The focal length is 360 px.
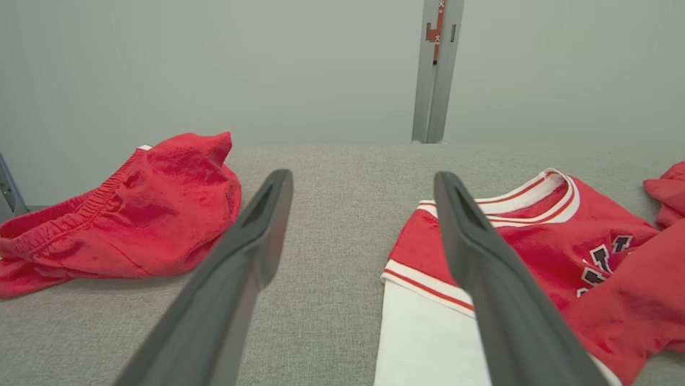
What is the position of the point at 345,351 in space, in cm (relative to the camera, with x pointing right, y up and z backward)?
(0.2, -10.1, -23.3)

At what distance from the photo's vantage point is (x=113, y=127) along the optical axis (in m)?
0.779

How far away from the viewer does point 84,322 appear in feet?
0.837

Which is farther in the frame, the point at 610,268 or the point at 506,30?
the point at 506,30

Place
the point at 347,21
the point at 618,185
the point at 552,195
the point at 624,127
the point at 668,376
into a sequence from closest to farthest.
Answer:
the point at 668,376
the point at 552,195
the point at 618,185
the point at 347,21
the point at 624,127

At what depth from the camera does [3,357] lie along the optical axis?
0.775ft

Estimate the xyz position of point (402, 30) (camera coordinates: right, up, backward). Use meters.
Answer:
(0.122, 0.330, -0.686)

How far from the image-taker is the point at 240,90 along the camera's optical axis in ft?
2.436

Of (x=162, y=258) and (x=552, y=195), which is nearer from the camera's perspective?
(x=162, y=258)

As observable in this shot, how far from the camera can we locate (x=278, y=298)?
265 millimetres

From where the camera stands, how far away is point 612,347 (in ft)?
0.678

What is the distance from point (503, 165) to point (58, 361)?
1.485 ft

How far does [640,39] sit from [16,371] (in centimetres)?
106.8

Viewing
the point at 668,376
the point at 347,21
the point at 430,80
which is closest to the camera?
the point at 668,376

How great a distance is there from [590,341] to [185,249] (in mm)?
274

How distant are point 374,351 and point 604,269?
0.602ft

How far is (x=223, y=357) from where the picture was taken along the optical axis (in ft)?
0.218

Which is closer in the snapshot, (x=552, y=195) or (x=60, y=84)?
(x=552, y=195)

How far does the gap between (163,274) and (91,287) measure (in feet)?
0.212

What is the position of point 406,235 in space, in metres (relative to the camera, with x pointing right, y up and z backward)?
(0.054, -0.035, -0.296)

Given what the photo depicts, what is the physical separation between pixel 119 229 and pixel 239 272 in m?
0.267

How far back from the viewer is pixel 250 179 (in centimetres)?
40.8

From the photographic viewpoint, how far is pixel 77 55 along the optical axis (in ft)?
2.281
